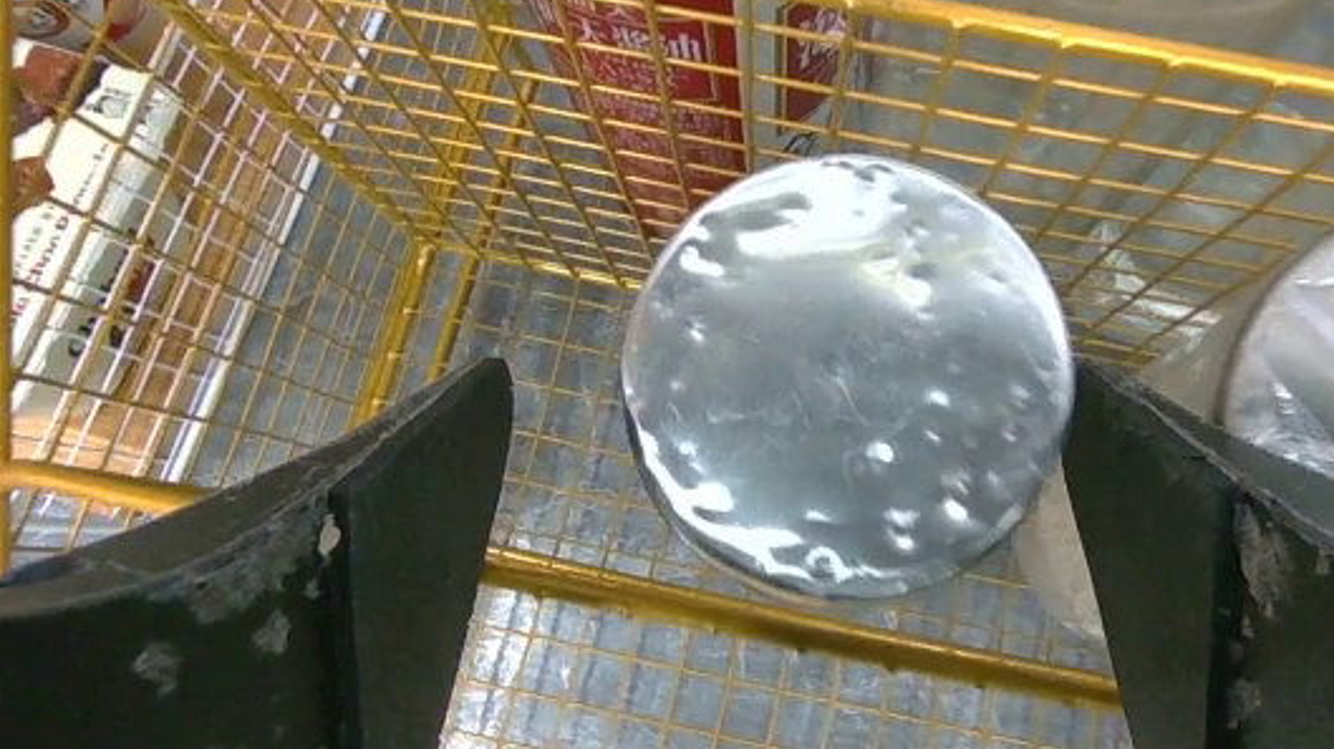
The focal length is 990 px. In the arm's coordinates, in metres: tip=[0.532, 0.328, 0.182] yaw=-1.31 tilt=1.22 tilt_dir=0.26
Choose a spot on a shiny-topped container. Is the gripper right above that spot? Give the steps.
Shiny-topped container: at (846, 366)
Where the gripper would land: (780, 387)
Offset right in the image ≈ 0.008 m
Offset up in the image ≈ -0.004 m
Image right, in the arm's axes = (cos(yaw), sin(yaw)) = (cos(-1.31), sin(-1.31)) = (0.258, -0.966)
Image up, in the arm's axes = (-sin(yaw), cos(yaw)) = (0.966, 0.258)
Move = offset right * image right + offset up * image up = 0.008 * (0.258, -0.966) + (-0.004) * (0.966, 0.258) = (-0.002, -0.009) m
New position = tip + move = (0.532, 0.328) + (-0.002, -0.009) = (0.530, 0.319) m
Distance to move = sqrt((-0.002)^2 + (-0.009)^2) = 0.009 m
Lined up (within 0.02 m)? 0.009 < 0.02, so yes
